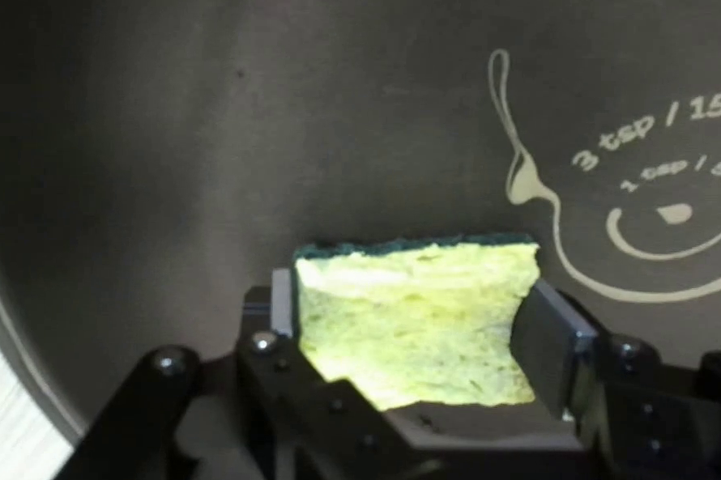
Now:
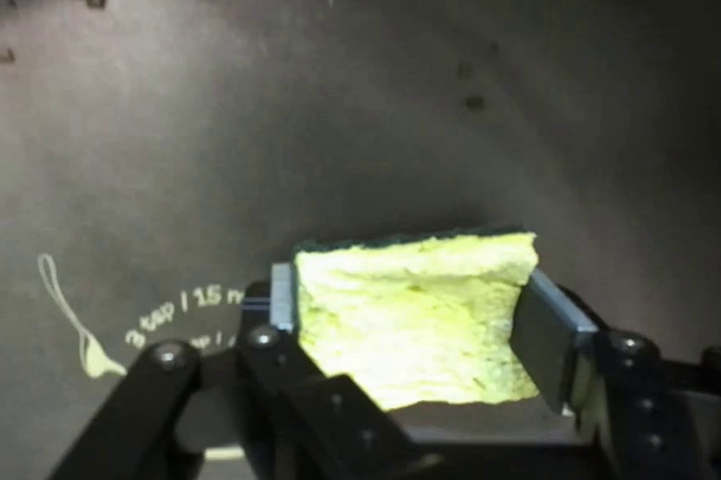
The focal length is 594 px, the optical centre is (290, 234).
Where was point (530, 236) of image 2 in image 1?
moved
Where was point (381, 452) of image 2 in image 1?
on the gripper
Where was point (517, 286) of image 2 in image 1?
moved
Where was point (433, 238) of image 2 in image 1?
moved
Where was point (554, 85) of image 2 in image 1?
out of view
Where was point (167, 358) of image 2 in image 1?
on the gripper
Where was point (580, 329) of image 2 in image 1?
on the gripper
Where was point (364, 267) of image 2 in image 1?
moved
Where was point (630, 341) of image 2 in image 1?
on the gripper
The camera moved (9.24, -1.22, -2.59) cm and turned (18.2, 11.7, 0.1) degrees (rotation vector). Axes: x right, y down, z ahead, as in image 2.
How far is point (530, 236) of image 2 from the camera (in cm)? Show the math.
Same point in image 1: it moved, so can't triangulate
Depth by eye ≈ 15.5 cm
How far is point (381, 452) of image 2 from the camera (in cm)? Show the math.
Same point in image 1: it moves with the camera, so can't triangulate
Depth by eye ≈ 8.6 cm
